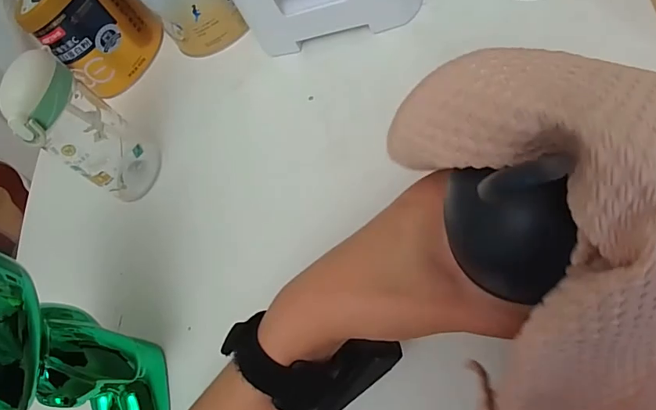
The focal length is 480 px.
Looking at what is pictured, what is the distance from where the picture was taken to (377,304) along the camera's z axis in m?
0.218

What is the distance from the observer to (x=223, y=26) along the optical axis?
0.490m

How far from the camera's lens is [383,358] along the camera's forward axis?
0.935 ft

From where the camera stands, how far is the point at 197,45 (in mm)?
511

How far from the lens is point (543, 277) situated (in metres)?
0.170

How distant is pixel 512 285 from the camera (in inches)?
7.09

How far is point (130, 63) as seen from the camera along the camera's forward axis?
21.47 inches

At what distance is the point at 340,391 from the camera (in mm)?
292

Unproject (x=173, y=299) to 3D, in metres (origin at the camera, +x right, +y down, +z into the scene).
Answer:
(-0.143, 0.084, 0.417)

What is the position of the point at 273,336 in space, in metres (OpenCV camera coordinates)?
(-0.030, 0.065, 0.239)

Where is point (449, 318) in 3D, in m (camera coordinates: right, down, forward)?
(0.053, 0.051, 0.206)

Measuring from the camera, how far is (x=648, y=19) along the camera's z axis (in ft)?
1.122
